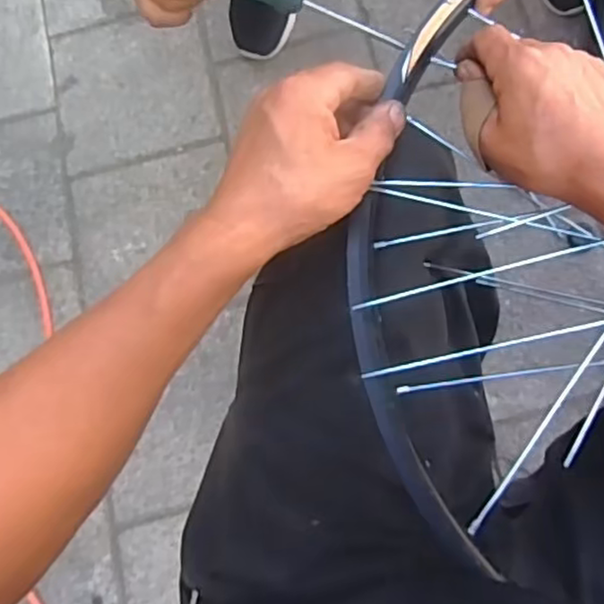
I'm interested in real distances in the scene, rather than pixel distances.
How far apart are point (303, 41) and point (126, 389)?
0.758 meters

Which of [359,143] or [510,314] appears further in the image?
[510,314]

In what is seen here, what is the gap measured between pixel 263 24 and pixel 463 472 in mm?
716

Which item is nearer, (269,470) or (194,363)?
(269,470)

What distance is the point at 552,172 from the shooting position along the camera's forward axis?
35.4cm

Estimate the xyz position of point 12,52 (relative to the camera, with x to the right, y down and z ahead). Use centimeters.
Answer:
(-43.8, -39.4, 108.2)

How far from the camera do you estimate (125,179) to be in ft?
3.349

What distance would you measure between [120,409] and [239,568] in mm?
173

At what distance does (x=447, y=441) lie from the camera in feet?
1.641

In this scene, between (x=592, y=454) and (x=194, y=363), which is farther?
(x=194, y=363)

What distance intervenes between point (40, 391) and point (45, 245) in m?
0.722

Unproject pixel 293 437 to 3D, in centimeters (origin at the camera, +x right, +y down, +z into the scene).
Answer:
(-0.1, 8.6, 47.2)

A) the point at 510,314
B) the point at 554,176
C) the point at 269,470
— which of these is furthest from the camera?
the point at 510,314

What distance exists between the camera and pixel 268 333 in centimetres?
48.7

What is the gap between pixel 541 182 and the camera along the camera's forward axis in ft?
1.185

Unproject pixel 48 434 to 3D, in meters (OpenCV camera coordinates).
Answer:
(-0.115, 0.058, 0.360)

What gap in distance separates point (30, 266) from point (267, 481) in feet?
2.222

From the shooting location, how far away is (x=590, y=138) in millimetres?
342

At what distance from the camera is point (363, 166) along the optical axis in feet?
1.243

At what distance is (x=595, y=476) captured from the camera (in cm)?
49.1

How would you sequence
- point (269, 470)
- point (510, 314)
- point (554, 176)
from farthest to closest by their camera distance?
point (510, 314) → point (269, 470) → point (554, 176)

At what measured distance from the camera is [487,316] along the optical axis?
0.543 metres

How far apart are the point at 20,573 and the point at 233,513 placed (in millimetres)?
150
